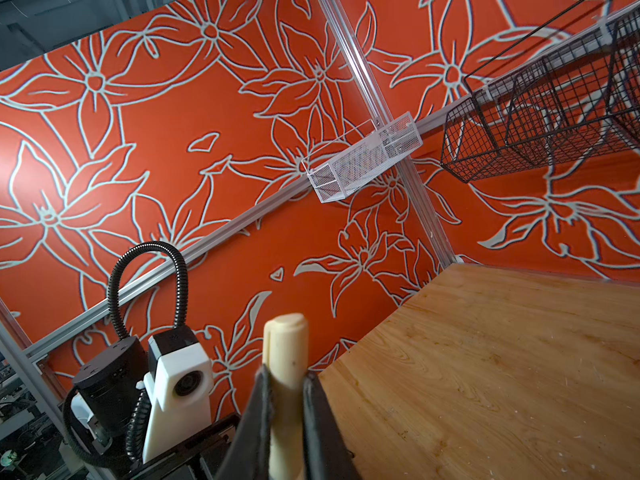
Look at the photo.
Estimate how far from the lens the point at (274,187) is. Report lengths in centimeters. 71.0
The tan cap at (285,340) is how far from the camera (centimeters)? 8.7
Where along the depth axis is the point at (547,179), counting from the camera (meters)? 0.588
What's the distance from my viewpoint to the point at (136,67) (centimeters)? 57.6
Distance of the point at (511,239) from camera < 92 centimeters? yes
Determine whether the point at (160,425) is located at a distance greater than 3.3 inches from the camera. yes
